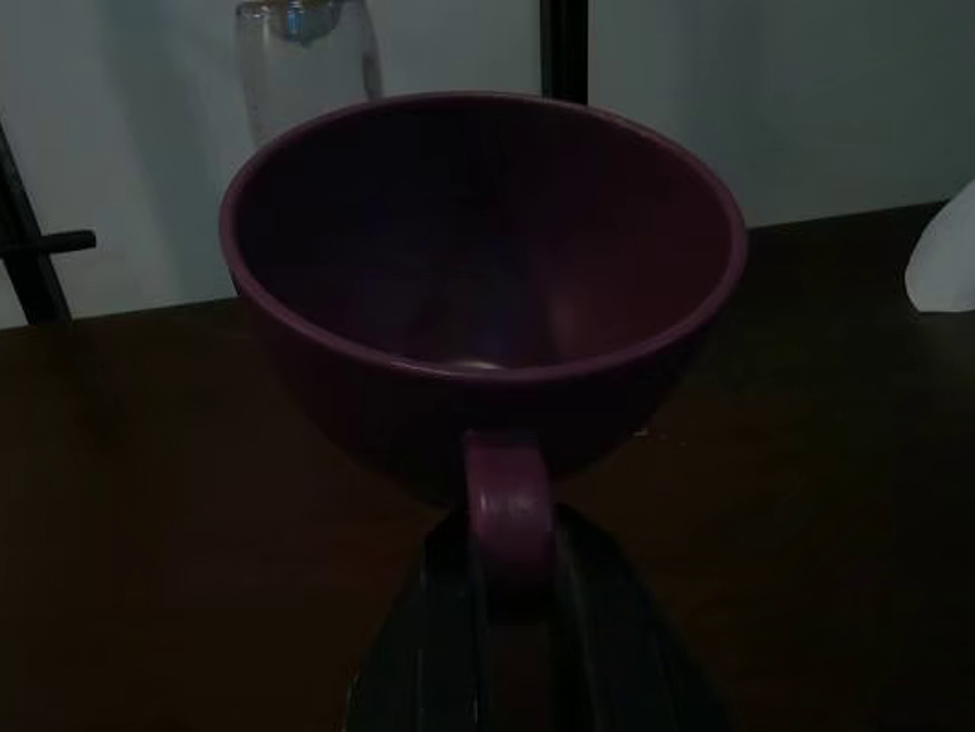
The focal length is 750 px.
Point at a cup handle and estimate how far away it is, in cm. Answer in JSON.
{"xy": [513, 517], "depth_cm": 9.5}
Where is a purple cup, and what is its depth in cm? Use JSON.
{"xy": [483, 277], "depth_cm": 16.9}
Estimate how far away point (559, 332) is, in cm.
16.6
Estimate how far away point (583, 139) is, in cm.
14.9
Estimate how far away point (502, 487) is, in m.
0.097
